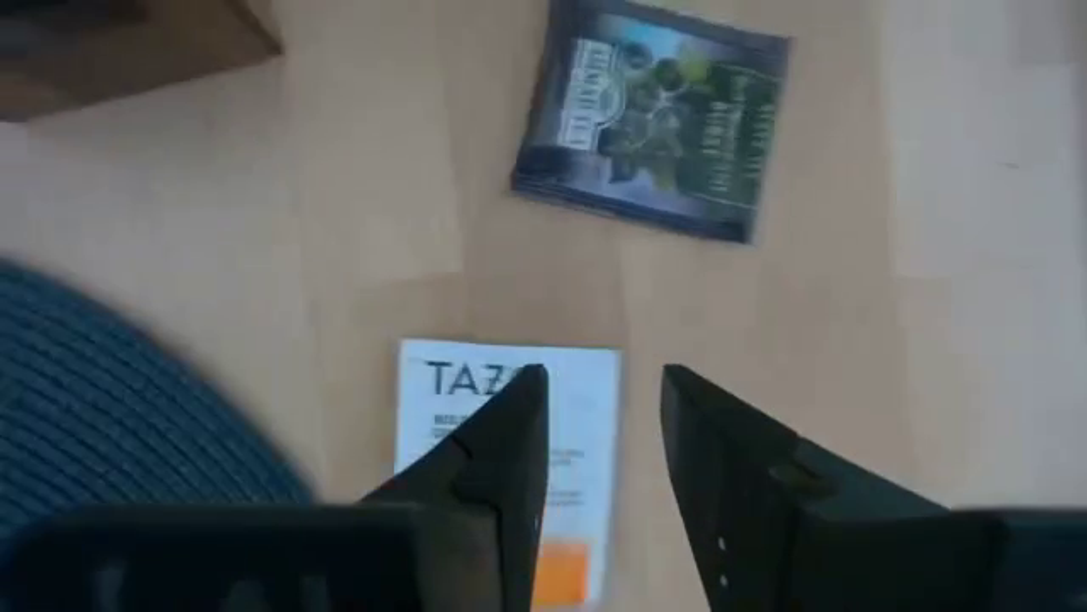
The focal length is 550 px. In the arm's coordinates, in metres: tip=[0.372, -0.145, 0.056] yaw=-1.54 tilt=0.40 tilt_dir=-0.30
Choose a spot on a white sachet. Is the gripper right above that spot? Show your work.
White sachet: at (583, 446)
Where the gripper would land: (548, 368)
Gap right in the picture ≈ 0.011 m
Gap up in the picture ≈ -0.024 m
Picture right, in the arm's axes = (cos(yaw), sin(yaw)) = (cos(-1.54), sin(-1.54)) = (0.031, -1.000)
Picture up, in the arm's axes = (-sin(yaw), cos(yaw)) = (1.000, 0.031)
Move = gap right * picture right + gap up * picture up = 0.011 * (0.031, -1.000) + (-0.024) * (1.000, 0.031) = (-0.024, -0.012) m
Goal = tip + move = (0.372, -0.145) + (-0.024, -0.012) = (0.348, -0.157) m
Length of the move = sqrt((-0.024)^2 + (-0.012)^2) = 0.027 m
Lined up (within 0.02 m)? 0.027 >= 0.02, so no
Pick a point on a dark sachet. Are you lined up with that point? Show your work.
Dark sachet: at (654, 118)
Where the gripper would land: (548, 368)
Gap right in the picture ≈ 0.031 m
Gap up in the picture ≈ 0.077 m
Picture right, in the arm's axes = (cos(yaw), sin(yaw)) = (cos(-1.54), sin(-1.54)) = (0.031, -1.000)
Picture up, in the arm's axes = (-sin(yaw), cos(yaw)) = (1.000, 0.031)
Move = gap right * picture right + gap up * picture up = 0.031 * (0.031, -1.000) + 0.077 * (1.000, 0.031) = (0.078, -0.029) m
Goal = tip + move = (0.372, -0.145) + (0.078, -0.029) = (0.450, -0.174) m
Length of the move = sqrt(0.078^2 + (-0.029)^2) = 0.083 m
Lined up (within 0.02 m)? 0.083 >= 0.02, so no
